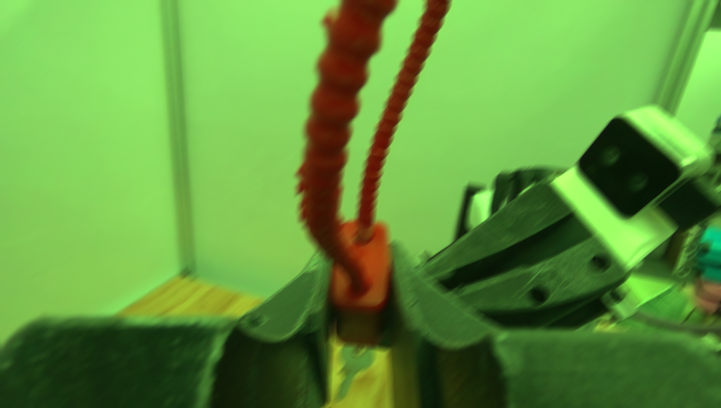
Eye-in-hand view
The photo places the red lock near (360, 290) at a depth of 4.3 in.
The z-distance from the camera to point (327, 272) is 4.4 in.
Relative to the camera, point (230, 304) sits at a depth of 36.0 in.
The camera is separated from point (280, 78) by 32.3 in.
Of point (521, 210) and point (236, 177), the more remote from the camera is point (236, 177).
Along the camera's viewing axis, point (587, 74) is 25.6 in out.
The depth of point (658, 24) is 23.6 in.
